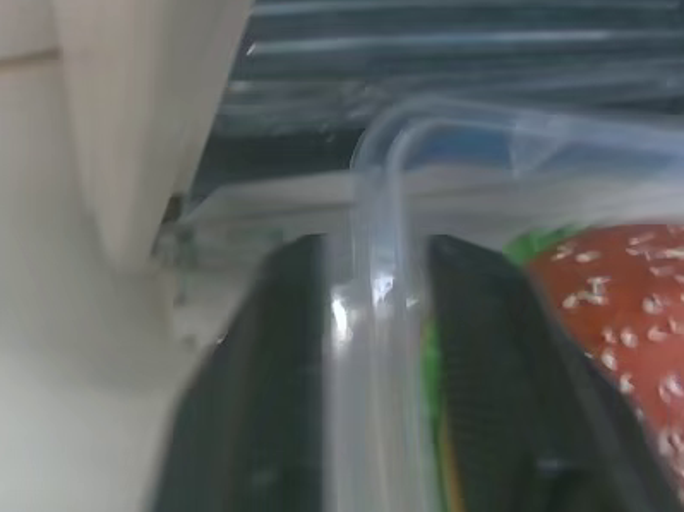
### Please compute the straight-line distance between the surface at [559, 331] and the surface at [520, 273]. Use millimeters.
10

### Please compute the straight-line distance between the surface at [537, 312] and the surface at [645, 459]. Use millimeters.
19

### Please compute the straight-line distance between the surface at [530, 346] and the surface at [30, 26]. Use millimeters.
187

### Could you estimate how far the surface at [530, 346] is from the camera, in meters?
0.072

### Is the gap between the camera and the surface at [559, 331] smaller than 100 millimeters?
yes

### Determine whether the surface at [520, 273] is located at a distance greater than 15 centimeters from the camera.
no

